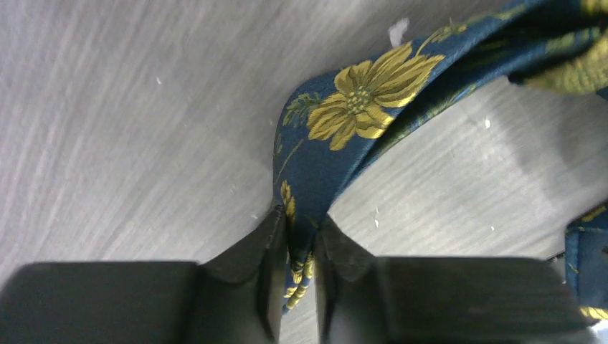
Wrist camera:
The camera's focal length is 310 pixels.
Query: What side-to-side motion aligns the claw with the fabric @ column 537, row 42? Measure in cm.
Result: right 6.9 cm
